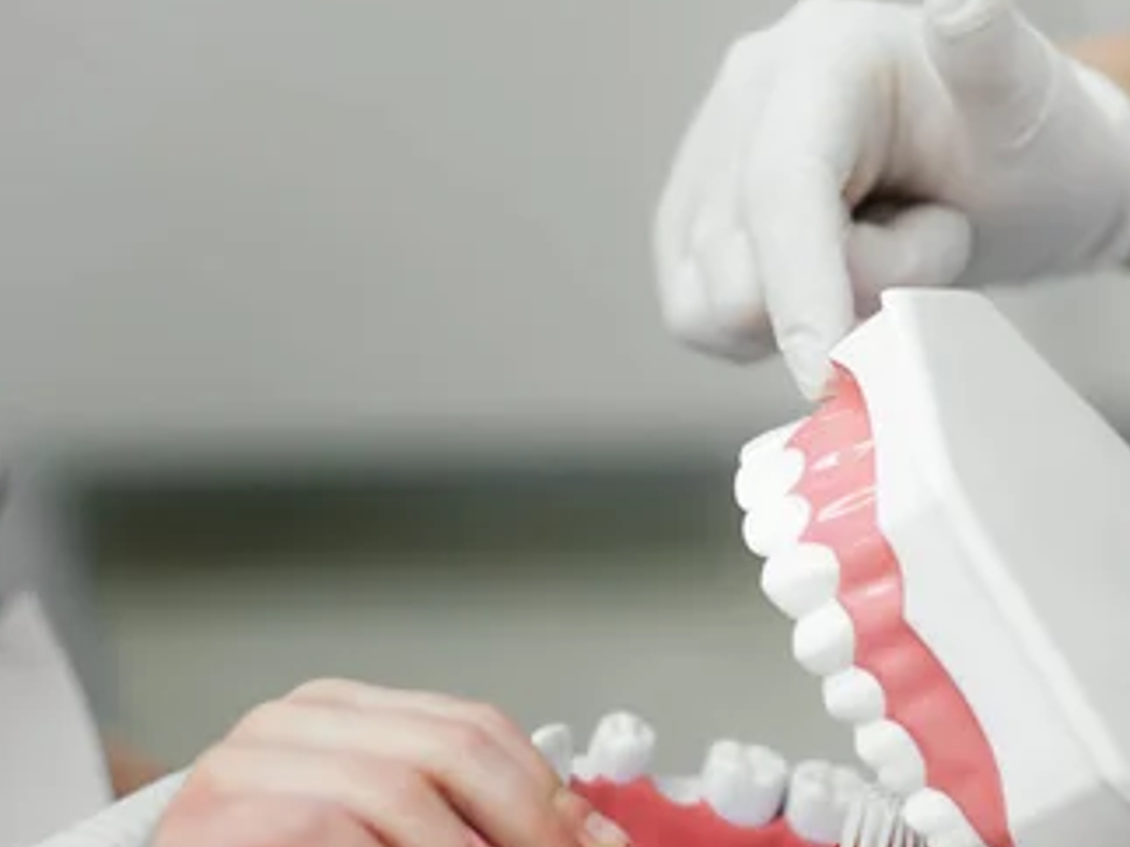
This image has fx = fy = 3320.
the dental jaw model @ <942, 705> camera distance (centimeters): 67.8
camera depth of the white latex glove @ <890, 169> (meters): 0.896
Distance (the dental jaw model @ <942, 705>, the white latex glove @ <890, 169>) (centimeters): 25.9
